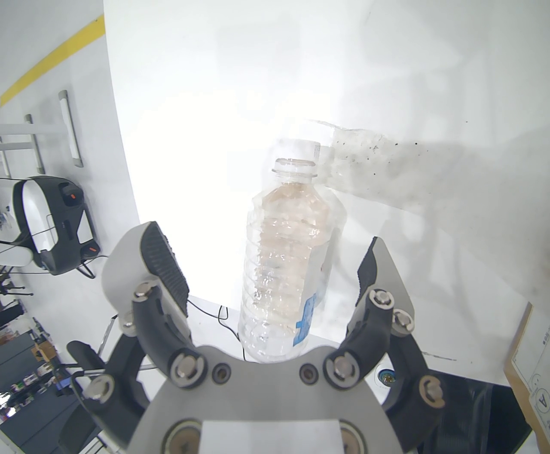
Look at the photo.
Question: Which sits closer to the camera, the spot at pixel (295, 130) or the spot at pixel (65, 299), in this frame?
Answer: the spot at pixel (295, 130)

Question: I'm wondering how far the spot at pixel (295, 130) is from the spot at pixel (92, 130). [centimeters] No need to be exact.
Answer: approximately 158 cm

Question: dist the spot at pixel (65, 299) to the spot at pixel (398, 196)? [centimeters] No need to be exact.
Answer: approximately 325 cm

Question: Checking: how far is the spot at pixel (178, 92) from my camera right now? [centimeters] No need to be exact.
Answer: approximately 19 cm

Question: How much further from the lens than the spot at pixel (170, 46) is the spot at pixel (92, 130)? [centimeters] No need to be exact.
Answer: approximately 100 cm

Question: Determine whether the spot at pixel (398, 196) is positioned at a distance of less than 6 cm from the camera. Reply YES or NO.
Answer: NO

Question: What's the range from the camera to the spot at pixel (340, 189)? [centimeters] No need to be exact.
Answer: approximately 16 cm

